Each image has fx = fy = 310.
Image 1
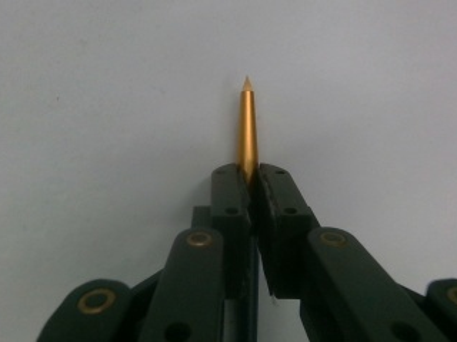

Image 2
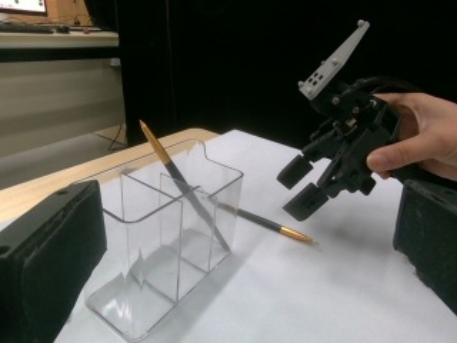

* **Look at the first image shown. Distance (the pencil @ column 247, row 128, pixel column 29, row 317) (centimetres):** 9.5
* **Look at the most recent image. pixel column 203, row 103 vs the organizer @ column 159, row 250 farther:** pixel column 203, row 103
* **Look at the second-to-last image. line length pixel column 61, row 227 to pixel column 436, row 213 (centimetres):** 14.9
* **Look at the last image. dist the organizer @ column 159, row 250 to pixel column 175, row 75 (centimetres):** 135.7
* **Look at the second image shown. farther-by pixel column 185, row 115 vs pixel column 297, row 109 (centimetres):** 33.6
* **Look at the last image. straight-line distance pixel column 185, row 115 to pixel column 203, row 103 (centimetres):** 13.5
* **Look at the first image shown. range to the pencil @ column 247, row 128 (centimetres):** 10.5
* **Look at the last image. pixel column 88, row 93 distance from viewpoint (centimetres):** 159.7
